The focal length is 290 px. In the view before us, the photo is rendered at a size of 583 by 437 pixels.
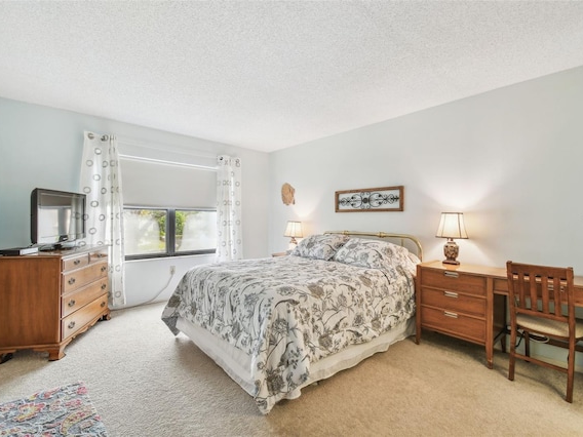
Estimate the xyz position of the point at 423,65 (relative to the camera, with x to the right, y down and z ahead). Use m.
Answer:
(1.12, -1.31, 2.45)

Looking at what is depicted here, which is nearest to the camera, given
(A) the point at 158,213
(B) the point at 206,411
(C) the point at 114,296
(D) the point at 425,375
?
(B) the point at 206,411

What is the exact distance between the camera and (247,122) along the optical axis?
153 inches

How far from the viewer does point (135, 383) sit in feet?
7.23

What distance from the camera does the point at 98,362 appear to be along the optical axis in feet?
8.22

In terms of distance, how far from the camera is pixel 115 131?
3.88 m

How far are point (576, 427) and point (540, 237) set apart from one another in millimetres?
1499

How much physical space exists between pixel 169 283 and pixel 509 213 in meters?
4.42

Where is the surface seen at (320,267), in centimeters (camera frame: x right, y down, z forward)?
(31, 52, 305)

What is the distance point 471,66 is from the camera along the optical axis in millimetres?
2465

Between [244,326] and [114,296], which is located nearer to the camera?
[244,326]

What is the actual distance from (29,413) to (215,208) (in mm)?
3377

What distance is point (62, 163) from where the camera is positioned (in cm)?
350

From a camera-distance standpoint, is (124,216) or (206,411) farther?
(124,216)

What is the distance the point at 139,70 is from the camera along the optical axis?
8.32 ft

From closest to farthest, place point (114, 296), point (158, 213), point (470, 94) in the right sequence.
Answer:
point (470, 94) < point (114, 296) < point (158, 213)

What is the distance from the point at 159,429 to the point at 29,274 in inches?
73.0

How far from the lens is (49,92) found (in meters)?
3.03

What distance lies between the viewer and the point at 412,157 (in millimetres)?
3533

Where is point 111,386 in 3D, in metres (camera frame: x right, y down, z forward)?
(-1.36, 1.27, 2.16)

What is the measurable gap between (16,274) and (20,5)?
2.05 metres

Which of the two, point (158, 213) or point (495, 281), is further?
point (158, 213)

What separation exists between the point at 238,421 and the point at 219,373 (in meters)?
0.61
